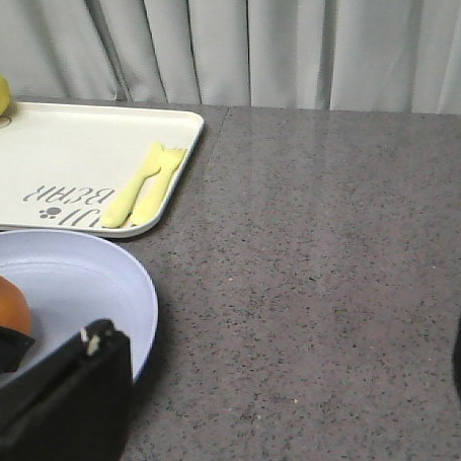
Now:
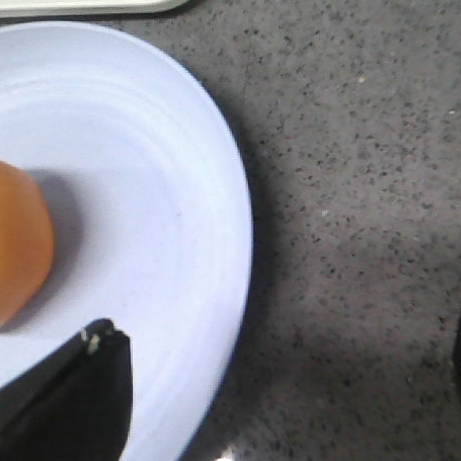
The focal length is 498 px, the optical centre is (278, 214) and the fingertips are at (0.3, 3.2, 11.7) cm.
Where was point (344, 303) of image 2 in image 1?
[202, 386]
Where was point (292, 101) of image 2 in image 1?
[189, 286]
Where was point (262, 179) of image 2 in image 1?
[165, 323]
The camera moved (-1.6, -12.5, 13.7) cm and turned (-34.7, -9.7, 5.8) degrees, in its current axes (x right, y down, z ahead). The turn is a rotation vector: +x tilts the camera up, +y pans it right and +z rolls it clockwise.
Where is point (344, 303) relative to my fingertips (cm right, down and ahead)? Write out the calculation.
Same point in image 1: (202, 386)
Lens distortion: small
Without the rotation = (202, 386) rotated by (34.7, 9.7, -5.8) degrees = (292, 76)
Parallax in y = 76 - 303 = -227 px
Pixels from centre = 76 - 214 = -138 px
Depth = (focal length * move down - pixels from centre * move ahead) / parallax = (498 * (-12.5) - (-138) * 13.7) / (-227) = (-6225 - (-1890.6)) / (-227) = -4334.4 / (-227) = 19.1 cm
Right of the camera = (x - centre x) * depth / focal length = (344 - 278) * 19.1 / 498 = 2.5 cm
Down from the camera = (y - centre y) * depth / focal length = (303 - 214) * 19.1 / 498 = 3.4 cm
From the fingertips = (right, down, depth) - fingertips = (2.5, 3.4, 19.1) - (0.3, 3.2, 11.7) = (2.2, 0.2, 7.4) cm
Between the fingers? no
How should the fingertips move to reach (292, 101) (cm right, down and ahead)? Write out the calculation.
Same point in image 1: (189, 286)
Lens distortion: small
Without the rotation = (189, 286) rotated by (34.7, 9.7, -5.8) degrees = (264, -27)
Parallax in y = -27 - 101 = -128 px
Pixels from centre = -27 - 214 = -241 px
Depth = (focal length * move down - pixels from centre * move ahead) / parallax = (498 * (-12.5) - (-241) * 13.7) / (-128) = (-6225 - (-3301.7)) / (-128) = -2923.3 / (-128) = 22.8 cm
Right of the camera = (x - centre x) * depth / focal length = (292 - 278) * 22.8 / 498 = 0.6 cm
Down from the camera = (y - centre y) * depth / focal length = (101 - 214) * 22.8 / 498 = -5.2 cm
From the fingertips = (right, down, depth) - fingertips = (0.6, -5.2, 22.8) - (0.3, 3.2, 11.7) = (0.3, -8.4, 11.1) cm
Between the fingers? no
